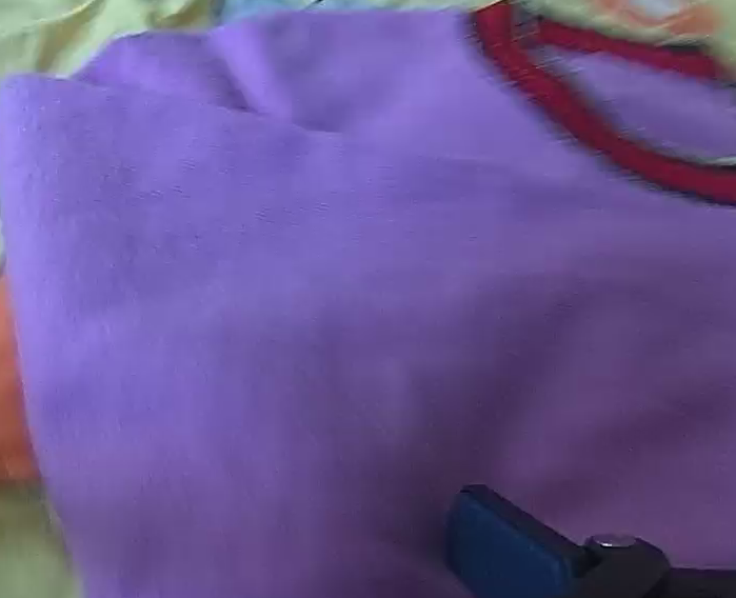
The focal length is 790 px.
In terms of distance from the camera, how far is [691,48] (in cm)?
34.8

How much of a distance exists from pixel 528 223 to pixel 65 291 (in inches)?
5.20

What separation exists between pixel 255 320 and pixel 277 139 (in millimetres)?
71

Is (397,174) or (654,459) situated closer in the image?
(654,459)

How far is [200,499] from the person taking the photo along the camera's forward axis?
14.2cm

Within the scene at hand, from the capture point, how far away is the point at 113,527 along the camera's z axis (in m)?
0.137

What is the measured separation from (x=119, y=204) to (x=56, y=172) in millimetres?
22

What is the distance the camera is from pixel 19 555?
0.139 meters

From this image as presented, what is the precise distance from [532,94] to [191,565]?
0.206 m

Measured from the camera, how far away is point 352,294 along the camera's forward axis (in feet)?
0.607

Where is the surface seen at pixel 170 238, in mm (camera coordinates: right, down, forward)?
(-47, -15, 183)

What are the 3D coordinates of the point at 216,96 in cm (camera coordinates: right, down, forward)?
(-4.4, -6.1, 22.9)

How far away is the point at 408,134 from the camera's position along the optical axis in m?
0.245

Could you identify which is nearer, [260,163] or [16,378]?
[16,378]

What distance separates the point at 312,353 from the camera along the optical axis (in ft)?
0.555

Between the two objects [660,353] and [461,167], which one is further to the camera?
[461,167]

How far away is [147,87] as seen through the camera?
223 millimetres
